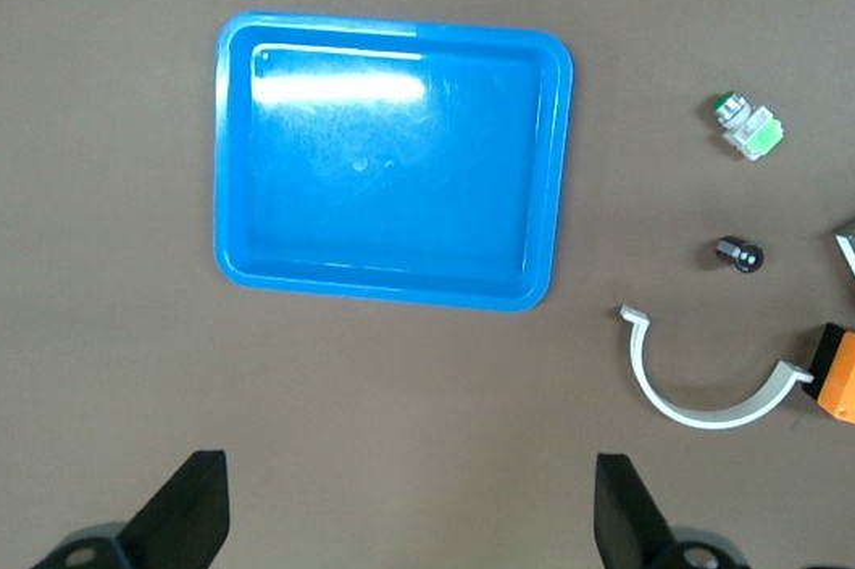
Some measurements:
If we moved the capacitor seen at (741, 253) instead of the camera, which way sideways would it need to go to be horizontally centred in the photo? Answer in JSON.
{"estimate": "left"}
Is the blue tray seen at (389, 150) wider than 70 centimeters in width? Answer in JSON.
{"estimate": false}
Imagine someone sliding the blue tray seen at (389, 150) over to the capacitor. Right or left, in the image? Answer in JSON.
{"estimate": "right"}
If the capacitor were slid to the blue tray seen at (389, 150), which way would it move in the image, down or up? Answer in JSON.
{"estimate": "up"}
